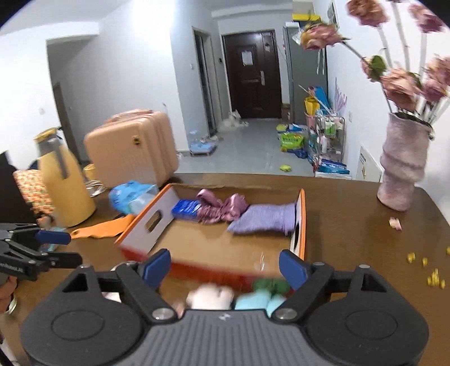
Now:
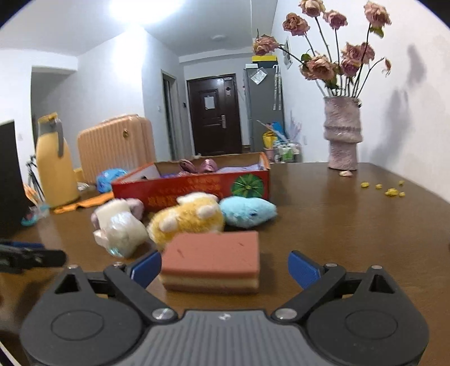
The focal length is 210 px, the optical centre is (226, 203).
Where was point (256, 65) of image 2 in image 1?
[297, 24]
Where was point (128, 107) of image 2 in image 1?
[157, 71]
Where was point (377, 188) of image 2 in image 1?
[422, 264]
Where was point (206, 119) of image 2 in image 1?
[243, 74]
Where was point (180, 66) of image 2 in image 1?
[213, 21]
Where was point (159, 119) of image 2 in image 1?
[191, 77]
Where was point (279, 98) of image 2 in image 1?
[323, 62]
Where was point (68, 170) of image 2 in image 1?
[77, 188]
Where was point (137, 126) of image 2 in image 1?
[149, 131]
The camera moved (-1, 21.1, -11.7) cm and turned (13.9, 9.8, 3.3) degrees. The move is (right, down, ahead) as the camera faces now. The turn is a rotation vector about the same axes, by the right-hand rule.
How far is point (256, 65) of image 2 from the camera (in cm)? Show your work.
Same point in image 1: (297, 24)
Lens distortion: too large to triangulate
Estimated depth ≈ 266.5 cm
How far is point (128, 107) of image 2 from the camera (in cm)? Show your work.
Same point in image 1: (157, 71)
Lens distortion: too large to triangulate
Estimated depth ≈ 261.6 cm
